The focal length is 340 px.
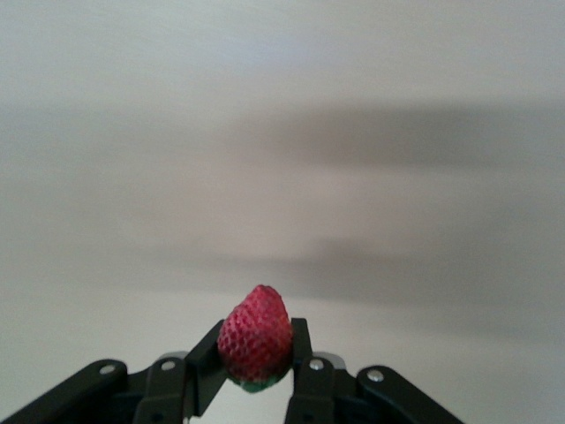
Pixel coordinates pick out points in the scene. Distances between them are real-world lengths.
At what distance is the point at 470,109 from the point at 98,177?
214 mm

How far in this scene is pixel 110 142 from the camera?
0.197 m

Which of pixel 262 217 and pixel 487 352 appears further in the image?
pixel 487 352

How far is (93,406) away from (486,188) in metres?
0.201

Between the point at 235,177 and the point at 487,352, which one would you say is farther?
the point at 487,352

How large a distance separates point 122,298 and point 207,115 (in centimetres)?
14.8

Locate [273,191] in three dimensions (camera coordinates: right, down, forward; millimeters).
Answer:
(-7, -13, 200)

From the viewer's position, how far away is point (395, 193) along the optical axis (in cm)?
19.3

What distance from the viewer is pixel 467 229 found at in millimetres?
198

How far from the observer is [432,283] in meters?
0.214

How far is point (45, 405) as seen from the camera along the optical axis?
0.090m

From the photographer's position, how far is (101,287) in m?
0.242

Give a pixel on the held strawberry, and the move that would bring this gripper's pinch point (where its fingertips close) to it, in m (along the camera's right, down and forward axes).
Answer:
(255, 334), offset (0.000, -0.016, -0.041)

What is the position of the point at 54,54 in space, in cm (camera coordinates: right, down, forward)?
(-12.3, -8.5, 18.1)

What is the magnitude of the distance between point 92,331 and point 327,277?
18.6 cm

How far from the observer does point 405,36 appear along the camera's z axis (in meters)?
0.162

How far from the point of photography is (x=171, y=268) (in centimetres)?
22.9

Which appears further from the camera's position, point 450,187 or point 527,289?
point 527,289
